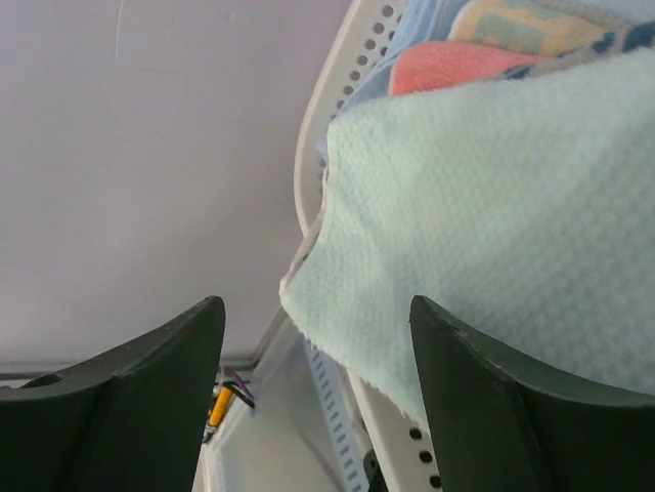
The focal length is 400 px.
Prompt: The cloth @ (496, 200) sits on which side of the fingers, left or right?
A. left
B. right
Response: B

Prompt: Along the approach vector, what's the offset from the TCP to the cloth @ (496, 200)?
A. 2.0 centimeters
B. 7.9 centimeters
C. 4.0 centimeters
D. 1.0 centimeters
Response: A

